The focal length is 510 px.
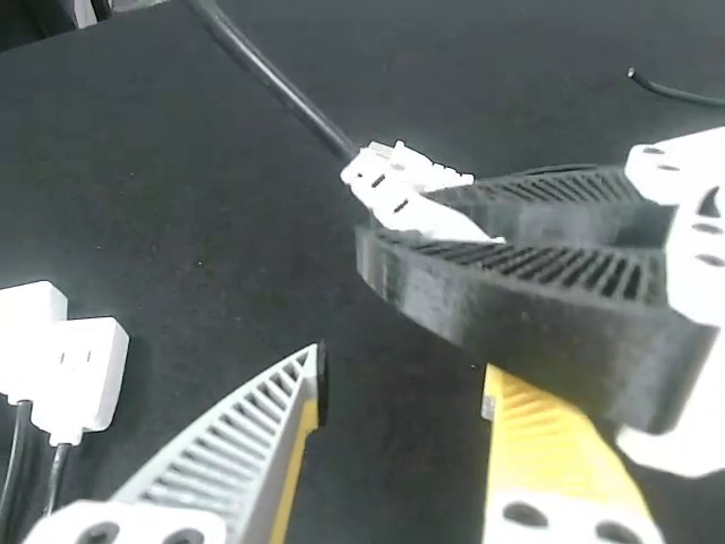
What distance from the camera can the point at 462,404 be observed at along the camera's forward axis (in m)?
0.239

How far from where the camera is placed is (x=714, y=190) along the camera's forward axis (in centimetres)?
11.4

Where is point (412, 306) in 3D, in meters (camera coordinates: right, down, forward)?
(0.013, 0.009, 0.107)

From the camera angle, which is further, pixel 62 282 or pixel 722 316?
pixel 62 282

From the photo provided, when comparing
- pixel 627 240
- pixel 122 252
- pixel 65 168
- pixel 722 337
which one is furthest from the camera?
pixel 65 168

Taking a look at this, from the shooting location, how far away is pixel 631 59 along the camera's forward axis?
36.7 centimetres

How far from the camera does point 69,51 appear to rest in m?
0.376

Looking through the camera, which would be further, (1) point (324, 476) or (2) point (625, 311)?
(1) point (324, 476)

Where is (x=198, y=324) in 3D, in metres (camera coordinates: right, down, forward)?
(-0.077, 0.030, 0.262)

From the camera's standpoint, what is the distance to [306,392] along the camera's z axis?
11.2cm

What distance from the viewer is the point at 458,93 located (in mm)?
349

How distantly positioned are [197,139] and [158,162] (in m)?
0.029

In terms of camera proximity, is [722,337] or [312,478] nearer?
[722,337]

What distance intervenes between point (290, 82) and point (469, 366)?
0.227 metres

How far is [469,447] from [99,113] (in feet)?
1.000

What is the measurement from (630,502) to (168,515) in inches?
2.64

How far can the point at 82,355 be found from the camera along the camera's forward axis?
0.231 m

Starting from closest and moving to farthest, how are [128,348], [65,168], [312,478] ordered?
1. [312,478]
2. [128,348]
3. [65,168]

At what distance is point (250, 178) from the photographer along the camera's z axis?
0.312 meters

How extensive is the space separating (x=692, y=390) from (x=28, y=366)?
0.832 feet

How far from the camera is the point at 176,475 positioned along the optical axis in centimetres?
8.4

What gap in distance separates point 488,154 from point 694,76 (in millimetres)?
169

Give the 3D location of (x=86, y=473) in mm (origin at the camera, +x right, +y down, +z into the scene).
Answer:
(-115, 91, 226)
